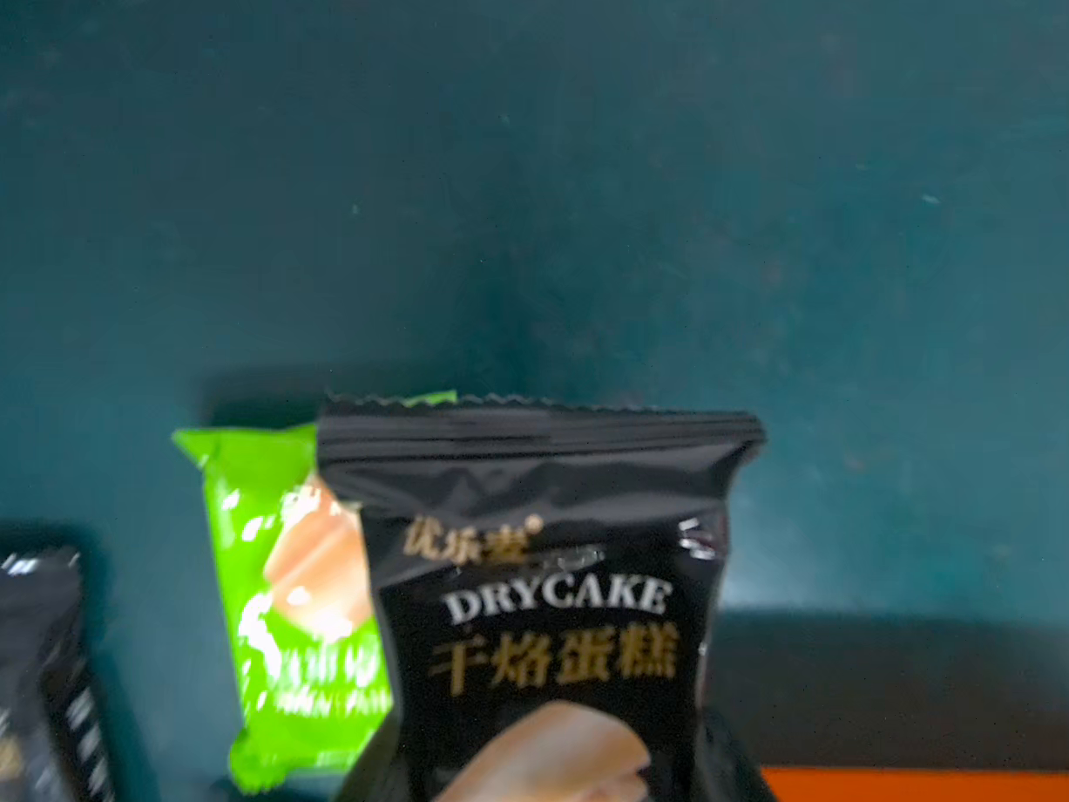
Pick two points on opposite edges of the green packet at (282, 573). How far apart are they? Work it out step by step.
True span ~ 7.0 cm
Edge pixels: (258, 430), (317, 770)
Span in pixels = sqrt((317 - 258)**2 + (770 - 430)**2) = 345 px
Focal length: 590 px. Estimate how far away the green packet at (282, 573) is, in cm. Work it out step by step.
Depth = focal length * true span / span in pixels = 590 * 7.0 / 345 = 12.0 cm
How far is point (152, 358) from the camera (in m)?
0.115
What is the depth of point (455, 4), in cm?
10.4
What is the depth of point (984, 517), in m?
0.144
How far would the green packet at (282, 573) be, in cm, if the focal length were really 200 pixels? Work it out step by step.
Depth = focal length * true span / span in pixels = 200 * 7.0 / 345 = 4.1 cm
